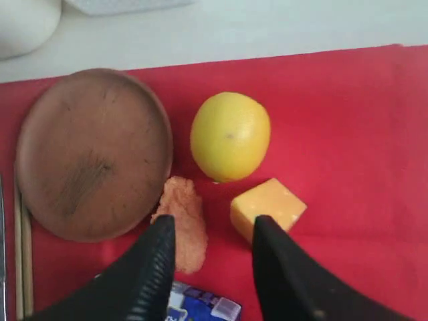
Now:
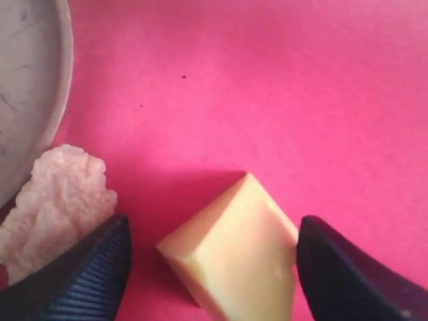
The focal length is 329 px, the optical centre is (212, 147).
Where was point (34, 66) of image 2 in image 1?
[157, 143]
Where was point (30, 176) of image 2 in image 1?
[163, 191]
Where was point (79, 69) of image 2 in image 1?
[176, 140]
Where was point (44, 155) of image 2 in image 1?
[167, 181]
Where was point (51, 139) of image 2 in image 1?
[169, 174]
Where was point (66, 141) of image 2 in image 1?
[175, 175]
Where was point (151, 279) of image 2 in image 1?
[225, 238]
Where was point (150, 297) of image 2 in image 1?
[226, 247]
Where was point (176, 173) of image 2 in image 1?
[229, 182]
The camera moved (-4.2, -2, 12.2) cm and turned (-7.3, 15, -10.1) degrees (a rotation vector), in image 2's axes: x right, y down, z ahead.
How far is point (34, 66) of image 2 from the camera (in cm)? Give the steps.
Match in image 1: (157, 143)
Lens distortion: small
Corrected for the turn = (157, 143) rotated by (7.3, -15, 10.1) degrees = (67, 80)
Shift in x = 67 - 34 = 33 px
Pixels from centre = 67 - 212 = -145 px
Depth = (focal length × move right - pixels from centre × move ahead) / shift = (329 × (-4.2) - (-145) × 12.2) / 33 = (-1381.8 - (-1769)) / 33 = 387.2 / 33 = 11.7 cm
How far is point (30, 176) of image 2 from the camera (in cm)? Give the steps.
Match in image 1: (163, 191)
Lens distortion: small
Corrected for the turn = (163, 191) rotated by (7.3, -15, 10.1) degrees = (66, 133)
Shift in y = 133 - 176 = -43 px
Pixels from centre = 133 - 147 = -14 px
Depth = (focal length × move down - pixels from centre × move ahead) / shift = (329 × (-2) - (-14) × 12.2) / (-43) = (-658 - (-170.8)) / (-43) = -487.2 / (-43) = 11.3 cm
